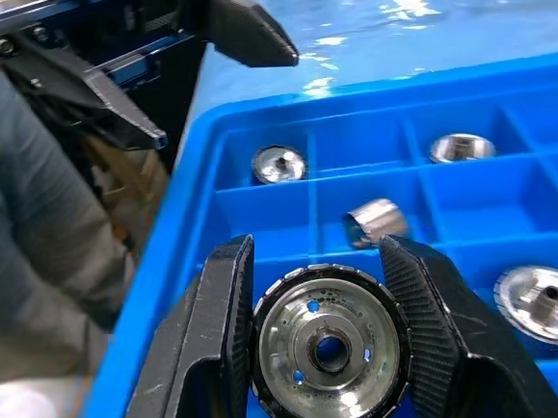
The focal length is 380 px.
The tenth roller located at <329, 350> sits 0.080 m from the camera.
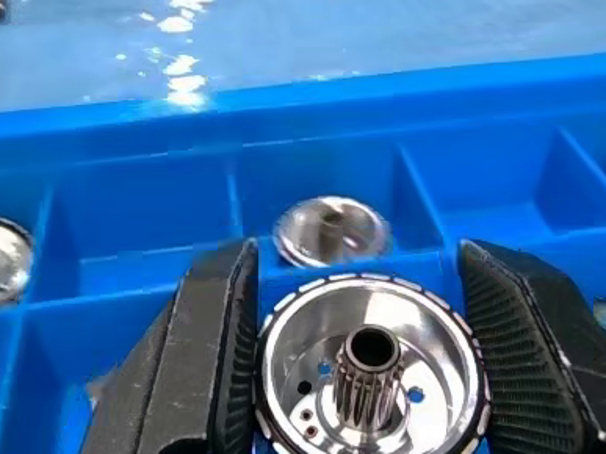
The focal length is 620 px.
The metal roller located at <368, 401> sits 0.082 m from the camera.
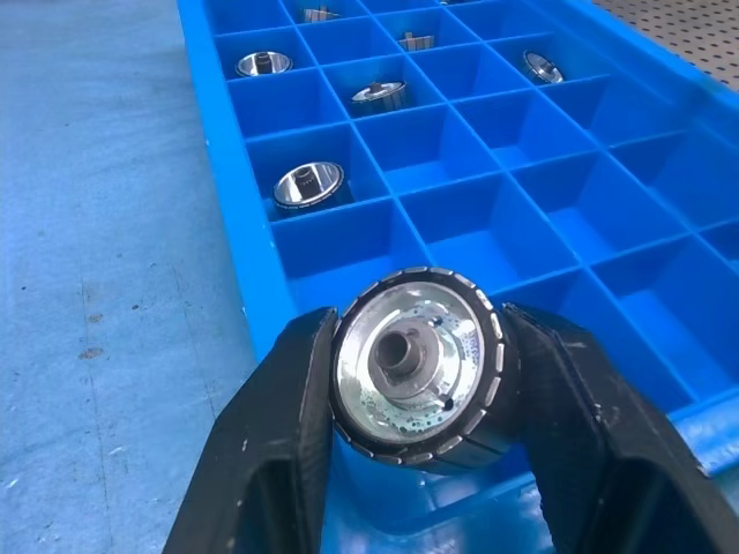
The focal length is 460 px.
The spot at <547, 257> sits 0.185 m from the camera.
